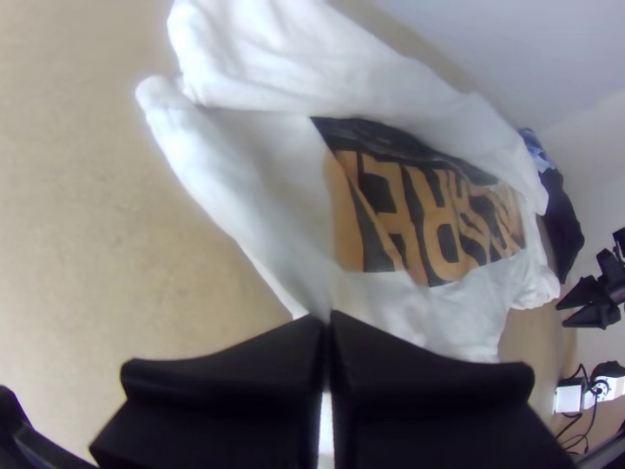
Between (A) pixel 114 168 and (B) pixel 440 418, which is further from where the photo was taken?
(A) pixel 114 168

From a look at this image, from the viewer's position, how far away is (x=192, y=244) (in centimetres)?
14.5

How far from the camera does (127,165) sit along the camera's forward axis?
13.6 centimetres

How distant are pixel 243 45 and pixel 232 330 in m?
0.17

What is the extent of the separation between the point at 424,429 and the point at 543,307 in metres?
0.53

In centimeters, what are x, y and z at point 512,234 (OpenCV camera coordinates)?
(27.1, -0.1, 34.2)

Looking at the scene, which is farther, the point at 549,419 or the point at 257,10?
the point at 549,419

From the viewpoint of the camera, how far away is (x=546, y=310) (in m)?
0.40

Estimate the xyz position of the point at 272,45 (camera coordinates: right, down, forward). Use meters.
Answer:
(-0.027, -0.121, 0.164)

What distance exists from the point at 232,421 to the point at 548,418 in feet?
2.00

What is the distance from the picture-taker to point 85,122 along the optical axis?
12.6 centimetres

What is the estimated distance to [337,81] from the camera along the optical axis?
18.5cm

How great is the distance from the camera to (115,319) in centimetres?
11.4

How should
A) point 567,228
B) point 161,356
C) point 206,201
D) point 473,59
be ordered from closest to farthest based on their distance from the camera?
1. point 161,356
2. point 206,201
3. point 567,228
4. point 473,59

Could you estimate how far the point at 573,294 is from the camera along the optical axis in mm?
386

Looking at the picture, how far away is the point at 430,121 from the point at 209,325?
0.822 feet

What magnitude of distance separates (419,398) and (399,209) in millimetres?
205

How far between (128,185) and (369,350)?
0.14 metres

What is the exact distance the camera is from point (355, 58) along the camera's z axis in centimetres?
19.3

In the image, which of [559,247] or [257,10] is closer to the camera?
[257,10]

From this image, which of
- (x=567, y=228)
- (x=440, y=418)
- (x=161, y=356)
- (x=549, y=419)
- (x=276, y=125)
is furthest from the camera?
(x=567, y=228)

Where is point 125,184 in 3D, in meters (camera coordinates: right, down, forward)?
(-0.097, -0.026, 0.133)

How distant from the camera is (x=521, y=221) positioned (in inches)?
14.51
